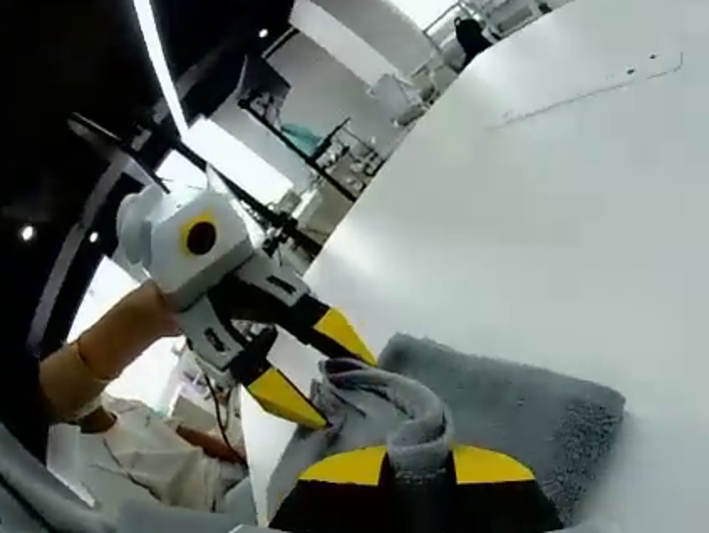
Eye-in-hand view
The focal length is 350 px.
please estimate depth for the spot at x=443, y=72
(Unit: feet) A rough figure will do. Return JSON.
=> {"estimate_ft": 10}
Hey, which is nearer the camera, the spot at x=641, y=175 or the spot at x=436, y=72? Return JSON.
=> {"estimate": "spot at x=641, y=175"}
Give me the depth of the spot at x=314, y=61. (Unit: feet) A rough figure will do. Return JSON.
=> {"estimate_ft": 15}
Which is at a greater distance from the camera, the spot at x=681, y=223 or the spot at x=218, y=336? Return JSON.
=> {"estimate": "spot at x=218, y=336"}
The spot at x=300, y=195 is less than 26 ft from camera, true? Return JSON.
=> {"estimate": true}
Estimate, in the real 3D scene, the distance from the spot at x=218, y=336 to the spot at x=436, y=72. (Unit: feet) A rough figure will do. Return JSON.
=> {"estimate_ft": 12}
